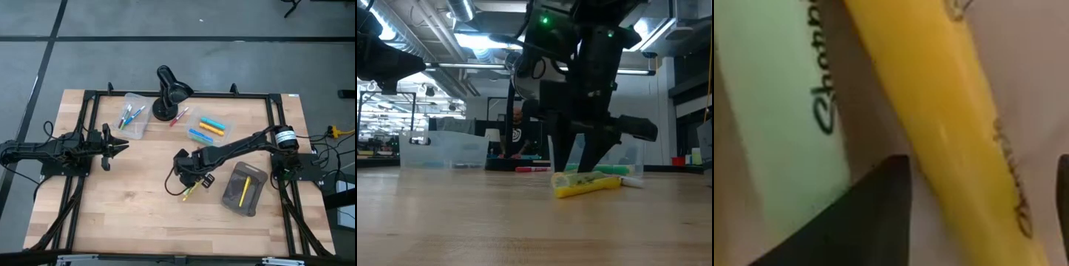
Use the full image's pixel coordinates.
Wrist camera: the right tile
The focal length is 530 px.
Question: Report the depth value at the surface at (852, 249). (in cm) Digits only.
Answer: 7

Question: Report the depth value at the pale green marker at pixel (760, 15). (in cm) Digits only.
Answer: 8

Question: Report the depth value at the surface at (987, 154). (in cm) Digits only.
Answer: 9

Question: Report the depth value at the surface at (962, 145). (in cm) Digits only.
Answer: 9

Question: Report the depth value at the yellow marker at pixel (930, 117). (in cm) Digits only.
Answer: 9

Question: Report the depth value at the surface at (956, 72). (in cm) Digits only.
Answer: 9

